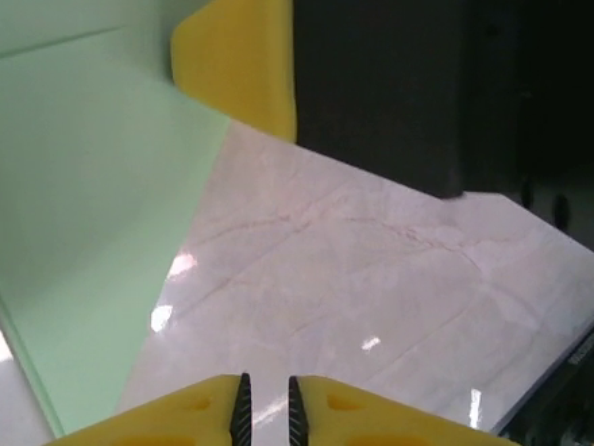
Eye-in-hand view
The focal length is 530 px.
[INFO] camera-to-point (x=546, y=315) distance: 13 inches
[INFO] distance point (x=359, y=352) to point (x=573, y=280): 9 inches
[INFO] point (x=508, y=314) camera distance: 12 inches
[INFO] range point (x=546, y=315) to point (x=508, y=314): 2 inches
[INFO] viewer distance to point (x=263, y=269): 6 inches
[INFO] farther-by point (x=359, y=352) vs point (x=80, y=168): 4 inches
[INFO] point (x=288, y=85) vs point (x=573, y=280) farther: point (x=573, y=280)
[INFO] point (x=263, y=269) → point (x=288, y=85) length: 3 inches
